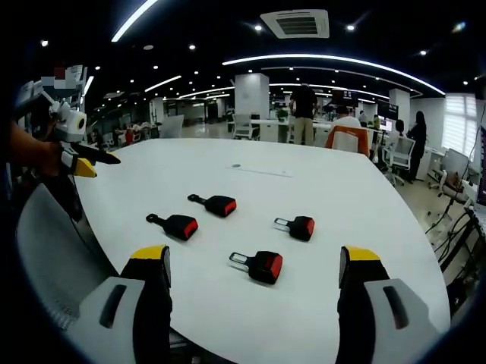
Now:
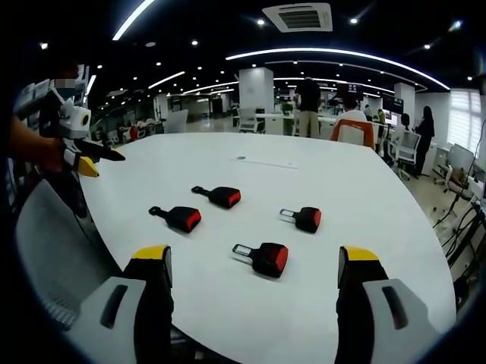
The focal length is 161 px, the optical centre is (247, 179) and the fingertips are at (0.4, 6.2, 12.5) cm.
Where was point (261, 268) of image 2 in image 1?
[257, 275]
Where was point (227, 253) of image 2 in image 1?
[224, 261]
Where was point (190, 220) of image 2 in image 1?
[187, 228]
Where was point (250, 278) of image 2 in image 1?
[246, 285]
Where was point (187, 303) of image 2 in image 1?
[186, 308]
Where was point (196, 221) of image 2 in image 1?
[193, 230]
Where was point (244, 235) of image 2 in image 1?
[241, 243]
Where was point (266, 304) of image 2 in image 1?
[262, 309]
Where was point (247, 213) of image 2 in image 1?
[242, 222]
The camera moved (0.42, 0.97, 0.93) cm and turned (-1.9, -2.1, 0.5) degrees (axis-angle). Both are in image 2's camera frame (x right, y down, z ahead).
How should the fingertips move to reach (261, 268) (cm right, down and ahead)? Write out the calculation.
Match in image 1: (257, 275)
Lens distortion: too large to triangulate
Depth by eye ≈ 21.3 cm
Right of the camera ≈ 2.1 cm
Down from the camera ≈ 13.2 cm
Offset = (right, down, depth) - fingertips = (2.1, 13.2, 21.3) - (0.4, 6.2, 12.5) = (1.7, 7.0, 8.8) cm
Between the fingers? no
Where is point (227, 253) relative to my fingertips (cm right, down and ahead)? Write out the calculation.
Match in image 1: (224, 261)
Lens distortion: small
With the camera's turn undone = (224, 261) rotated by (1.9, 2.1, -0.5) degrees = (231, 254)
Parallax in x = 231 - 227 = 4 px, too small to triangulate
Depth by eye ≈ 25.9 cm
Right of the camera ≈ -3.6 cm
Down from the camera ≈ 12.9 cm
Offset = (right, down, depth) - fingertips = (-3.6, 12.9, 25.9) - (0.4, 6.2, 12.5) = (-4.0, 6.7, 13.4) cm
Between the fingers? no
